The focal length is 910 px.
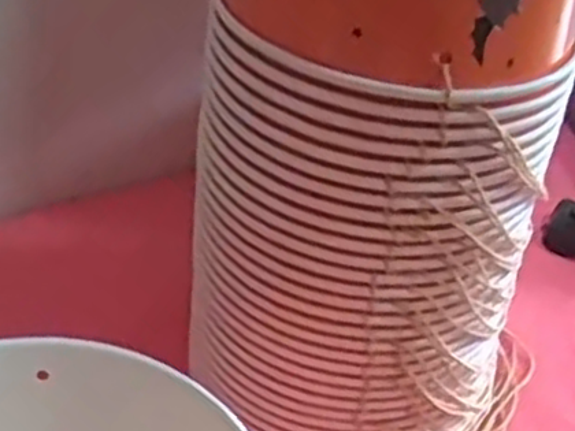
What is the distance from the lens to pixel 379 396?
0.429 m

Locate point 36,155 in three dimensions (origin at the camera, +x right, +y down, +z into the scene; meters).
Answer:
(-0.232, -0.056, 0.848)

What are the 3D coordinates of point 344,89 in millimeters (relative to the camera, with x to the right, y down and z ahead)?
(21, -47, 338)

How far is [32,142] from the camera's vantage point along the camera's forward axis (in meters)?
0.842

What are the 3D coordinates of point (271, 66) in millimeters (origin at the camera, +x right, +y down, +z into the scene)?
(-6, -58, 352)

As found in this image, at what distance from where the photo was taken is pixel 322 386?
17.13 inches

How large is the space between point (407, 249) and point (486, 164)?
0.160 ft

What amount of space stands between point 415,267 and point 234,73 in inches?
4.36

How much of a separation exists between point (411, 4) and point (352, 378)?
0.606ft

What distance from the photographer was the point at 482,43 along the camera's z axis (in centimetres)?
32.8

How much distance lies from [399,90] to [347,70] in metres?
0.020

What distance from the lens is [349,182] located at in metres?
0.361

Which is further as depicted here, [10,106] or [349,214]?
[10,106]

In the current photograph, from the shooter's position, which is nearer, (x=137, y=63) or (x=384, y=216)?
(x=384, y=216)

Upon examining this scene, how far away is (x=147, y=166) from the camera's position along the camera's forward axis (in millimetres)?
826

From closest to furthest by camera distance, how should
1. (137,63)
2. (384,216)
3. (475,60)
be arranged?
1. (475,60)
2. (384,216)
3. (137,63)

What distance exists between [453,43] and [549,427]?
271 mm

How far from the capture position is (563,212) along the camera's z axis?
642 millimetres

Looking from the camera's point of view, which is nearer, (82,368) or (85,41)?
(82,368)

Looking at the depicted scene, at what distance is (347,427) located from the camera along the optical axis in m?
0.445

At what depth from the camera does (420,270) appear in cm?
38.4

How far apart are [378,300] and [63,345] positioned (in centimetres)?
13.4

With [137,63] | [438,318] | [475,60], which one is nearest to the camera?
[475,60]
